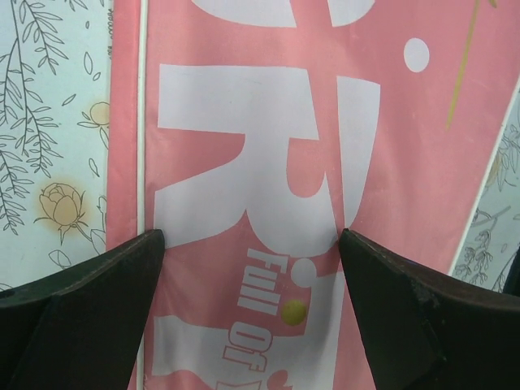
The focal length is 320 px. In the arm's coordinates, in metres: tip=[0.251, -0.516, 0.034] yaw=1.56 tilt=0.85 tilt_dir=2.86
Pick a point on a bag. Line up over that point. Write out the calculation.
Bag: at (304, 119)
Going straight down, the gripper lands at: (246, 233)
Gap right in the image: about 0.027 m
Gap up in the image: about 0.055 m
Image right, in the arm's axes = (cos(yaw), sin(yaw)) = (cos(1.56), sin(1.56)) = (0.011, 1.000)
Image up, in the arm's axes = (-sin(yaw), cos(yaw)) = (-1.000, 0.011)
Move = gap right * image right + gap up * image up = 0.027 * (0.011, 1.000) + 0.055 * (-1.000, 0.011) = (-0.055, 0.028) m
New position = tip + move = (0.251, -0.516) + (-0.055, 0.028) = (0.196, -0.488) m
Length of the move = sqrt((-0.055)^2 + 0.028^2) = 0.062 m
Lined up to begin with (within 0.02 m)? 0.062 >= 0.02, so no
